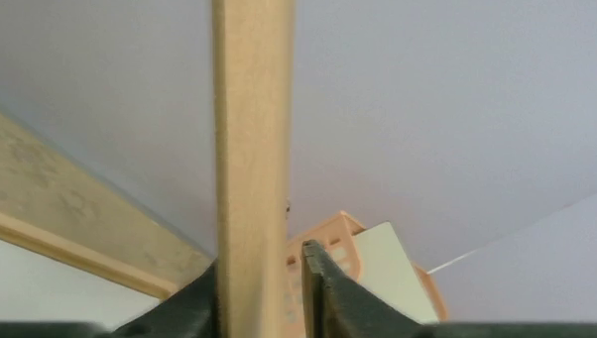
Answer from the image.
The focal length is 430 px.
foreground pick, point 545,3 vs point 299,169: point 545,3
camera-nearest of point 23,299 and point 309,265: point 309,265
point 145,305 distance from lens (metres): 0.53
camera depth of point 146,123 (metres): 0.58
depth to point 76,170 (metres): 0.56
